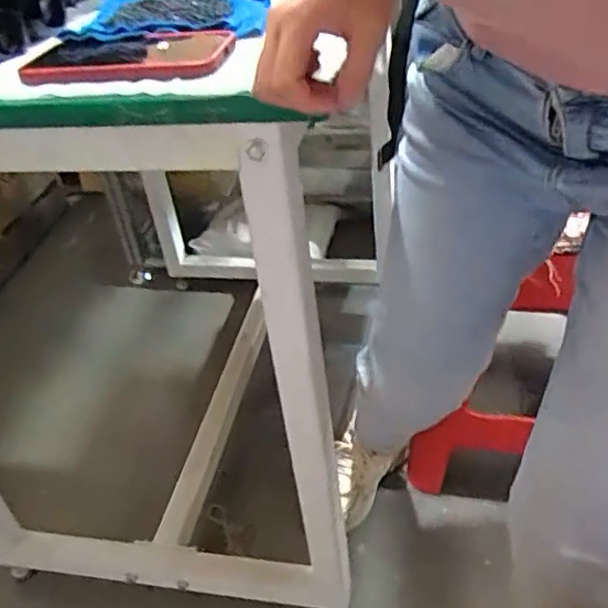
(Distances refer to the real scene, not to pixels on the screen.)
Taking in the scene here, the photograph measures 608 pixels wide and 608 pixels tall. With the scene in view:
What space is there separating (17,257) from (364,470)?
46.00 inches

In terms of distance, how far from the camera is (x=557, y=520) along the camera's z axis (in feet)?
1.570

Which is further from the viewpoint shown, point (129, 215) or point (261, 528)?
point (129, 215)

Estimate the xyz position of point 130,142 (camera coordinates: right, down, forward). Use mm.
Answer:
(-131, -122, 488)

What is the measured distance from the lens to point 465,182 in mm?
544

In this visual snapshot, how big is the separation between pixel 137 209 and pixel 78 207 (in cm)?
45.4

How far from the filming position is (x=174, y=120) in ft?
1.575

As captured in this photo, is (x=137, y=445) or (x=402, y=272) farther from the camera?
(x=137, y=445)

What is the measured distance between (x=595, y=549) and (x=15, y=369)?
159.8cm

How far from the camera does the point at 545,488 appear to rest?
500mm

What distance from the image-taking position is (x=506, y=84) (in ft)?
1.514

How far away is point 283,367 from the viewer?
62.9cm

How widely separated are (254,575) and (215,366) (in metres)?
0.487

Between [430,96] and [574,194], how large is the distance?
5.86 inches

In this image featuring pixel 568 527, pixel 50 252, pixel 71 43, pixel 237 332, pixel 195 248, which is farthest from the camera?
pixel 50 252

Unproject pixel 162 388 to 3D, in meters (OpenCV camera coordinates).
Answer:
(-0.343, 0.204, 1.591)

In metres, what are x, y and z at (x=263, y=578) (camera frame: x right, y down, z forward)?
(-0.059, 0.408, 0.979)

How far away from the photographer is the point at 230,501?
1153 mm

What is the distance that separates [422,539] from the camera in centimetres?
106.0

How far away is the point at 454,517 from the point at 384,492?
0.392 ft

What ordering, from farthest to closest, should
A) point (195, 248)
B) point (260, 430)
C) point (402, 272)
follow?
point (195, 248) → point (260, 430) → point (402, 272)

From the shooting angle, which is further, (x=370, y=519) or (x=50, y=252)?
(x=50, y=252)

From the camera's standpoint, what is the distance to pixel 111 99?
1.581 ft
